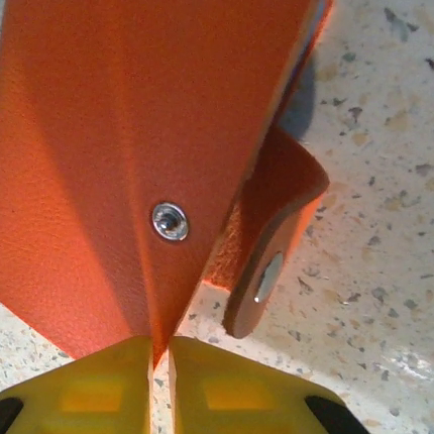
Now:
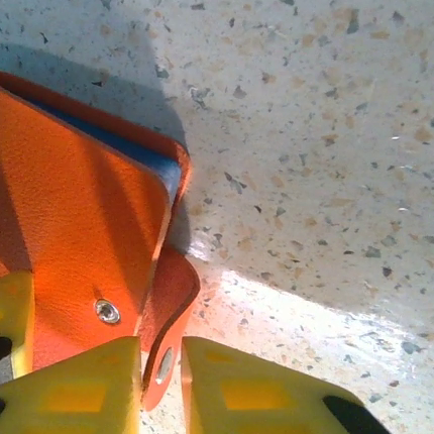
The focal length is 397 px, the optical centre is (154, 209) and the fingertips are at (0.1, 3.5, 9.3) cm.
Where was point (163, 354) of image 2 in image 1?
[267, 262]
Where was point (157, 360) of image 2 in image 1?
[259, 271]
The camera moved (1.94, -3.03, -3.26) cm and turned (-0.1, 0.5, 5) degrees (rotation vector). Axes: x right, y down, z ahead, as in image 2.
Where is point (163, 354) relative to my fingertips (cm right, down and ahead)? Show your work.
Match in image 1: (267, 262)
Lens distortion: small
Without the rotation = (267, 262) rotated by (0.1, -0.5, -5) degrees = (267, 251)
Parallax in x = 267 - 163 = 104 px
Pixels from centre = 267 - 154 = 113 px
Depth = (focal length * move right - pixels from centre * move ahead) / parallax = (397 * 1.94 - 113 * (-3.26)) / 104 = (770.18 - (-368.38)) / 104 = 1138.56 / 104 = 10.9 cm
Right of the camera = (x - centre x) * depth / focal length = (163 - 154) * 10.9 / 397 = 0.2 cm
Down from the camera = (y - centre y) * depth / focal length = (354 - 209) * 10.9 / 397 = 4.0 cm
Offset = (right, down, depth) - fingertips = (0.2, 4.0, 10.9) - (0.1, 3.5, 9.3) = (0.1, 0.5, 1.6) cm
Between the fingers? maybe
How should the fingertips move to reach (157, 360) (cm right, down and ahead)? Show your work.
Match in image 1: (259, 271)
Lens distortion: small
Without the rotation = (259, 271) rotated by (0.1, -0.5, -5) degrees = (260, 261)
Parallax in x = 260 - 157 = 103 px
Pixels from centre = 260 - 154 = 106 px
Depth = (focal length * move right - pixels from centre * move ahead) / parallax = (397 * 1.94 - 106 * (-3.26)) / 103 = (770.18 - (-345.56)) / 103 = 1115.74 / 103 = 10.8 cm
Right of the camera = (x - centre x) * depth / focal length = (157 - 154) * 10.8 / 397 = 0.1 cm
Down from the camera = (y - centre y) * depth / focal length = (360 - 209) * 10.8 / 397 = 4.1 cm
Offset = (right, down, depth) - fingertips = (0.1, 4.1, 10.8) - (0.1, 3.5, 9.3) = (0.0, 0.6, 1.5) cm
Between the fingers? maybe
